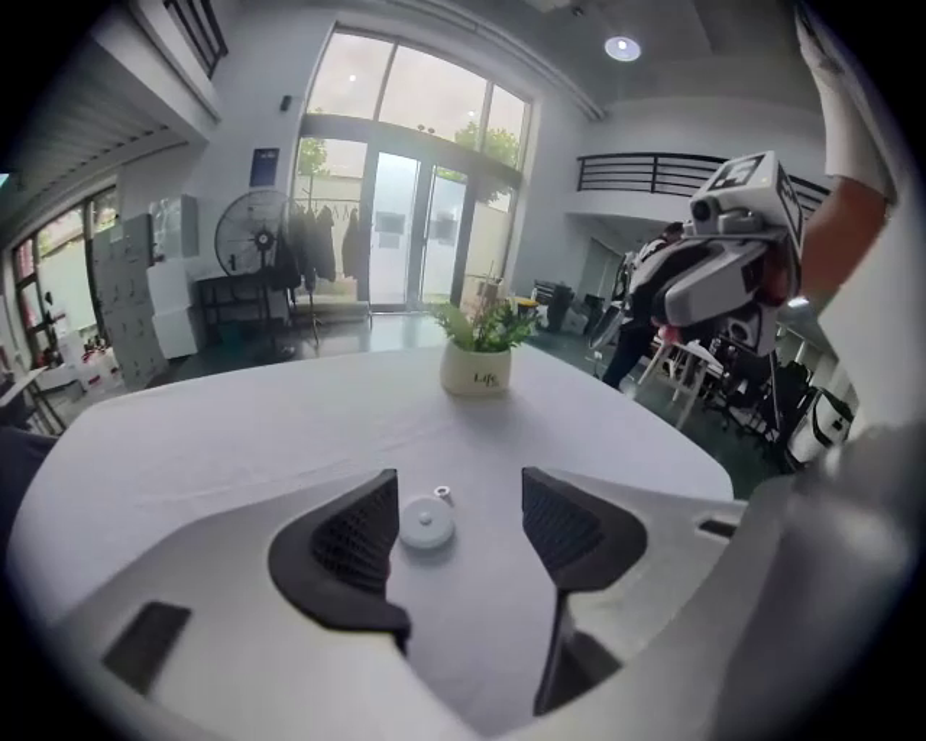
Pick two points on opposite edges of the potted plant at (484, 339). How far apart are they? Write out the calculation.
Physical size ≈ 13.7 cm
Opposite edges: (483, 308), (487, 392)
Size in the image = √((487 − 483)² + (392 − 308)²) = 84 px
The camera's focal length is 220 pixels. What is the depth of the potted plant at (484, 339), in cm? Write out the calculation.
Depth = focal length × physical size / size in the image = 220 × 13.7 / 84 = 35.9 cm
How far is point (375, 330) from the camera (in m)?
2.691
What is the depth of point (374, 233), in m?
2.741
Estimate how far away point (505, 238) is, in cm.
389.0
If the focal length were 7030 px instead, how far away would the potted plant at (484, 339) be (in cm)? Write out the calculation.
Depth = focal length × physical size / size in the image = 7030 × 13.7 / 84 = 1146.6 cm
